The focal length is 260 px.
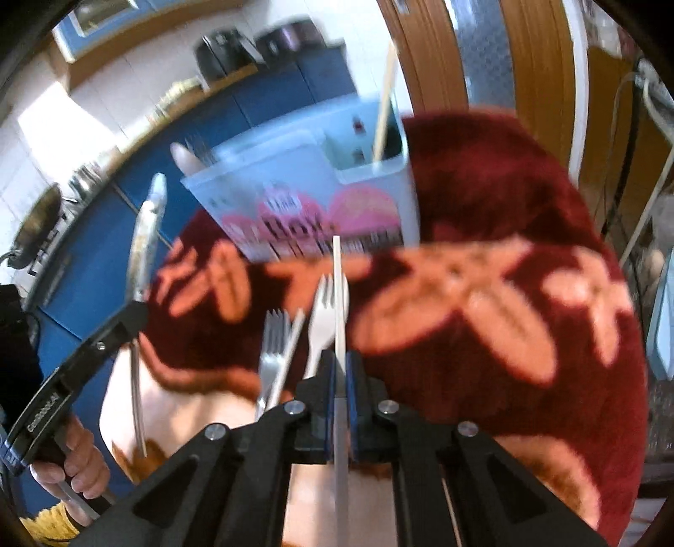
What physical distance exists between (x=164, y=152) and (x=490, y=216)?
759 mm

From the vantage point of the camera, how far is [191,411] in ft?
0.603

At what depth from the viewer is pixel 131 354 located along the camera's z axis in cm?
12.8

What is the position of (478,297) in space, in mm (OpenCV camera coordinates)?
(94, 4, 155)

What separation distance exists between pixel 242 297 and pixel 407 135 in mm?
310

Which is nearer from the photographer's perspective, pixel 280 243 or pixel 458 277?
pixel 458 277

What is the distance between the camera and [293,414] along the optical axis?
74 millimetres

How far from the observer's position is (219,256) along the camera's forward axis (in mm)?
325

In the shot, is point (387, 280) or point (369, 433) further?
point (387, 280)

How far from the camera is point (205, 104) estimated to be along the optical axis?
1.804ft

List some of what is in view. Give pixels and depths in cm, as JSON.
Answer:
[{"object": "chopstick", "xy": [338, 303], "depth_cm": 15.0}]

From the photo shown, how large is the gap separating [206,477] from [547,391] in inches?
6.54

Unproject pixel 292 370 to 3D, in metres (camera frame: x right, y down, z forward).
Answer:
(-0.032, 0.055, 0.174)

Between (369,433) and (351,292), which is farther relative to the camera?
(351,292)

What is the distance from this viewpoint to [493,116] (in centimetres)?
28.5

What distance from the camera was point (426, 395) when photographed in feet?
0.443

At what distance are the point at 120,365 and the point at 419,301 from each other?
1.278 feet

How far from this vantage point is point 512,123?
261 mm
